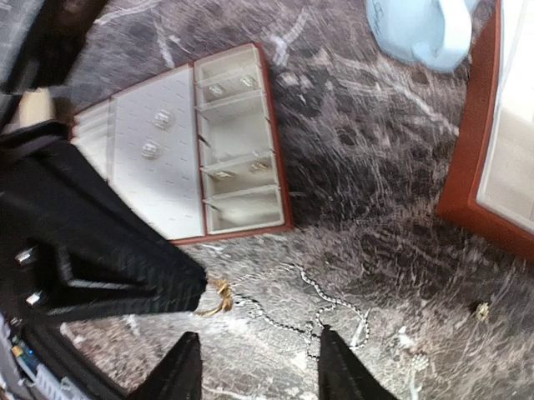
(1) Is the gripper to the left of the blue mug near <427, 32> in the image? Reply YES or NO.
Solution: YES
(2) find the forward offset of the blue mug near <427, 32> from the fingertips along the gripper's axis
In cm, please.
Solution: 11.6 centimeters
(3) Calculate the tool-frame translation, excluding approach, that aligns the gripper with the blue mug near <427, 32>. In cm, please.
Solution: right 11.0 centimeters, then up 12.5 centimeters
